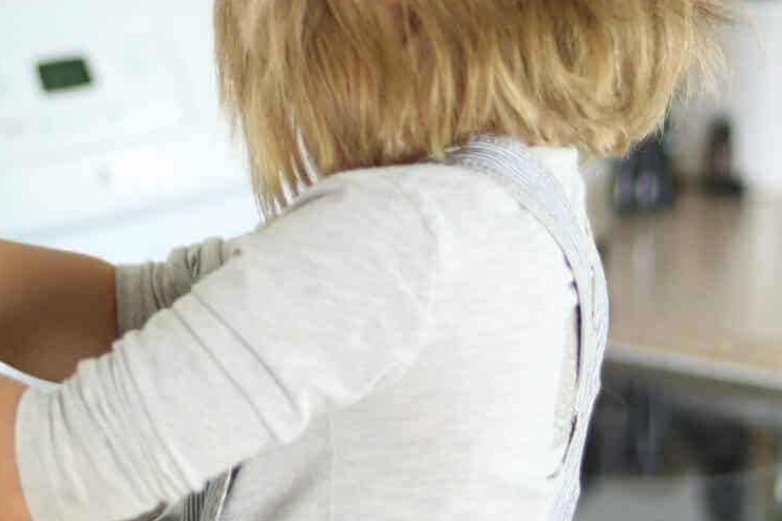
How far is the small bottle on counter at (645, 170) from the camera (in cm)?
389.4
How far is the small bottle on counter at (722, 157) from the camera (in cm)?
406.7
